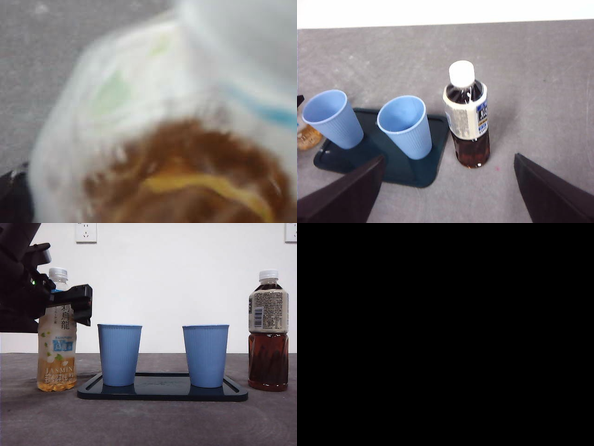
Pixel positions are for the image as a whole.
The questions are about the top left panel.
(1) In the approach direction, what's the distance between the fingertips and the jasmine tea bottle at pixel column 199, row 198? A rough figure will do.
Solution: 0.05 metres from the fingertips.
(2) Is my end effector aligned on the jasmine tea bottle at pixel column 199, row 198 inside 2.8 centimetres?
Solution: Nope
